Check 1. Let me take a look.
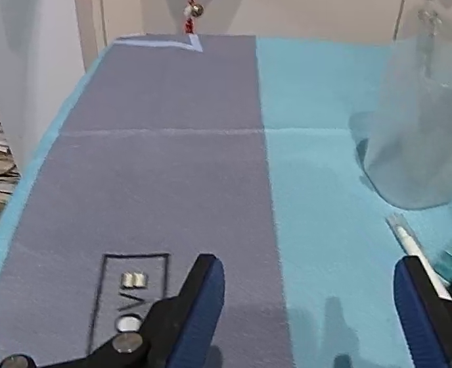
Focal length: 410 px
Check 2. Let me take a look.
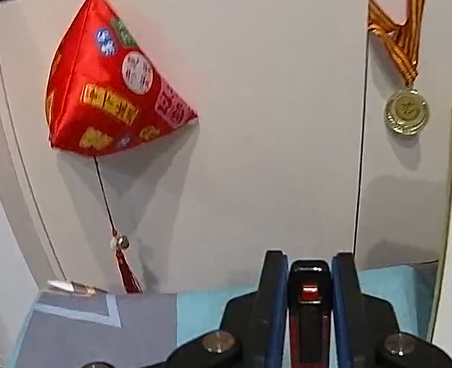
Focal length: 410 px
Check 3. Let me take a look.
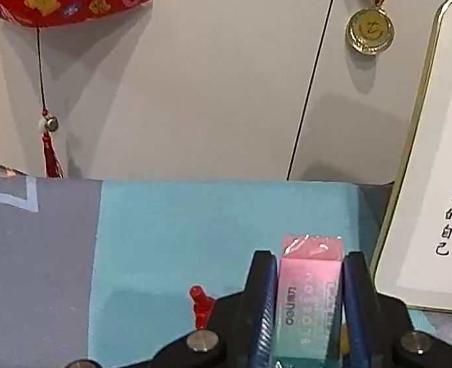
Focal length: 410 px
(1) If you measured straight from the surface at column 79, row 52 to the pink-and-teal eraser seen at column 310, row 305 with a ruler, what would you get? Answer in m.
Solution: 0.489
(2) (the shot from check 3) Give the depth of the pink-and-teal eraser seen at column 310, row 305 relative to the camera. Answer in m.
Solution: 0.109
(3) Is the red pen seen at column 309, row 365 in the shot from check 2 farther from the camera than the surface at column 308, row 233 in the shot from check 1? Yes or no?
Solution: No
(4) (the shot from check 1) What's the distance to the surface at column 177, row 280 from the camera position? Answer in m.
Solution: 0.212
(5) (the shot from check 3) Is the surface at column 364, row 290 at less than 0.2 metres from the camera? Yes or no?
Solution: Yes
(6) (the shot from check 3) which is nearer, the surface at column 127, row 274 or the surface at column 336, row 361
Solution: surface at column 336, row 361
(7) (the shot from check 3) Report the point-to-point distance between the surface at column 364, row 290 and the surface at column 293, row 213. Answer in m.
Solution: 0.268
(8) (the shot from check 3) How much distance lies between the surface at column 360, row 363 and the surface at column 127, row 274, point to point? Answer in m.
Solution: 0.243
